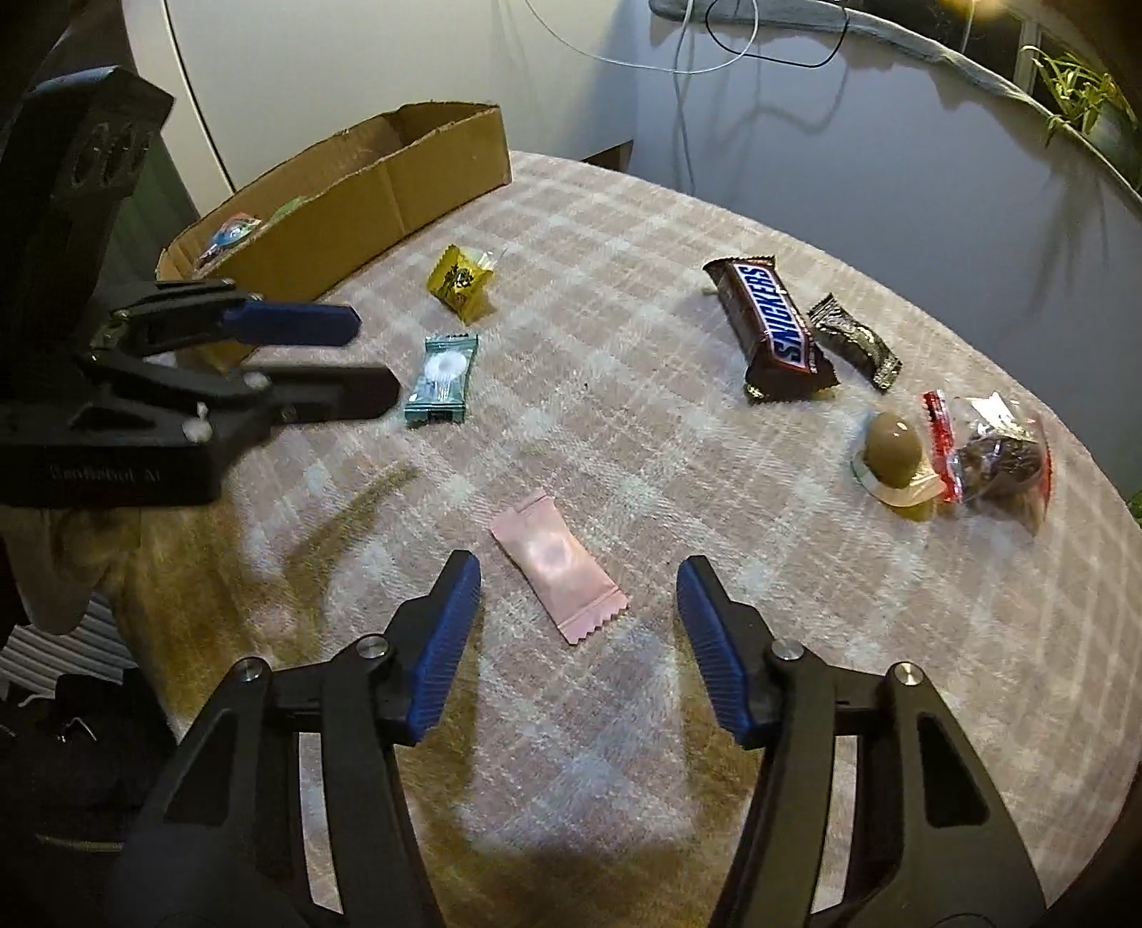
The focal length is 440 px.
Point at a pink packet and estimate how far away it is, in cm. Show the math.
Location: (559, 577)
Edge pixels: (529, 585), (583, 546)
Size in pixels = √((583 − 529)² + (585 − 546)²) = 67 px
Physical size ≈ 2.1 cm
Depth = focal length × physical size / size in pixels = 440 × 2.1 / 67 = 13.8 cm
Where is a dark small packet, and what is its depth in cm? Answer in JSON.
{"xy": [854, 343], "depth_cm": 16.7}
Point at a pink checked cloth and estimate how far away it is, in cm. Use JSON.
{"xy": [644, 427], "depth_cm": 16.2}
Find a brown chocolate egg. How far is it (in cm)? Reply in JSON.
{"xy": [897, 456], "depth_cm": 13.4}
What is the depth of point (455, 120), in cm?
27.5
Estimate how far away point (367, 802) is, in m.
0.040
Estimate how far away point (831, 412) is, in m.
0.159
